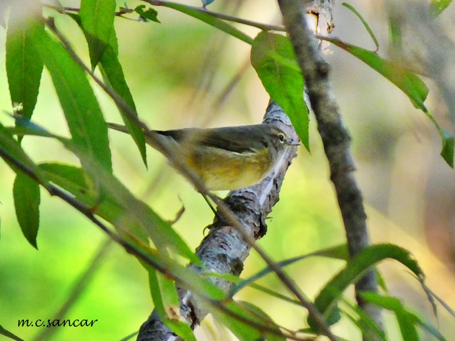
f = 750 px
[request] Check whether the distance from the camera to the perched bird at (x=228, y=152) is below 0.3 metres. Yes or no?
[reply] no
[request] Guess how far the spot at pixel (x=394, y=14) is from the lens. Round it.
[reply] 0.23 metres
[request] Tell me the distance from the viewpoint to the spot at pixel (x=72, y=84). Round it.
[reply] 0.27 metres
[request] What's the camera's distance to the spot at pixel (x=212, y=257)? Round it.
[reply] 0.35 metres
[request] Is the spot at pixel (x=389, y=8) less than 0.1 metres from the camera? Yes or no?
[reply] no
